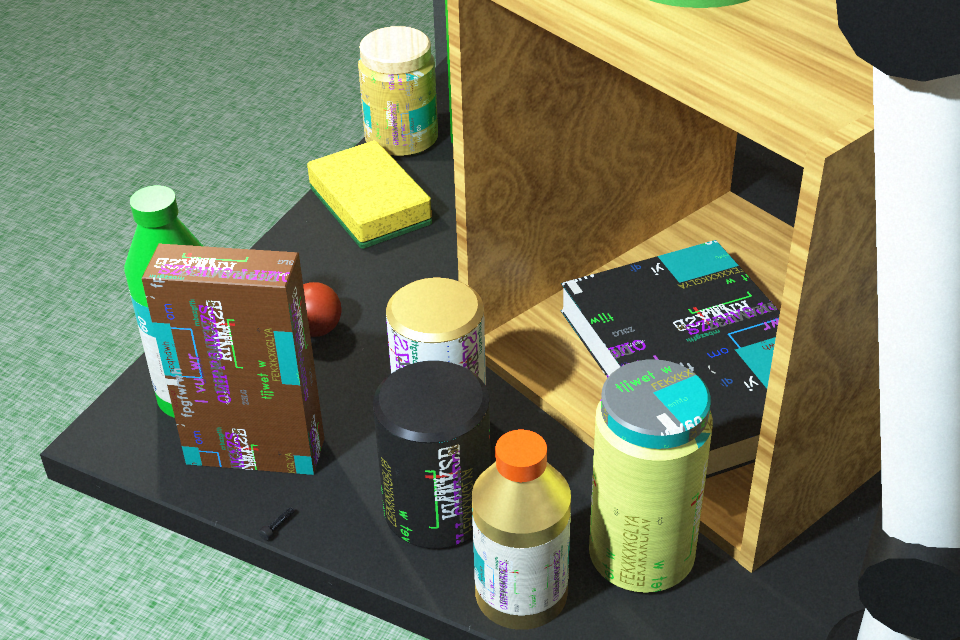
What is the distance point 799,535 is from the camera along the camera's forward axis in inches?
35.61

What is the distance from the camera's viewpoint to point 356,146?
1217mm

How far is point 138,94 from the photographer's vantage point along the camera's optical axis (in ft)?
9.52

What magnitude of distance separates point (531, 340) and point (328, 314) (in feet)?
0.52

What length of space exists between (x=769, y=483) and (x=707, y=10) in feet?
0.94

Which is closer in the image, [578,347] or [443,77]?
[578,347]

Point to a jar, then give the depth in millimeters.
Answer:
(649, 474), 792 millimeters

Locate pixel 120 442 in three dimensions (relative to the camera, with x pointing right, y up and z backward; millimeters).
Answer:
(-262, -89, -983)

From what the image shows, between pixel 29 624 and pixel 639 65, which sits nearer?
pixel 639 65

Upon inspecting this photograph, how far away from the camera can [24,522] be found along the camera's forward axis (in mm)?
1998

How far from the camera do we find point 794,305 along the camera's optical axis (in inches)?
28.87

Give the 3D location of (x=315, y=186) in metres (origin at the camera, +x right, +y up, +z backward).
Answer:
(-0.147, 0.119, -1.201)

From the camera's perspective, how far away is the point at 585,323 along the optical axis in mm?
1025

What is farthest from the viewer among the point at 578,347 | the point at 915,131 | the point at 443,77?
the point at 443,77

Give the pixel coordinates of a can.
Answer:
(431, 450)

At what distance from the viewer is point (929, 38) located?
510 millimetres

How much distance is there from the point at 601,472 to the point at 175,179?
1994mm

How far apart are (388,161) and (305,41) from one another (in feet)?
6.40

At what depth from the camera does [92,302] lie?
2.38 meters
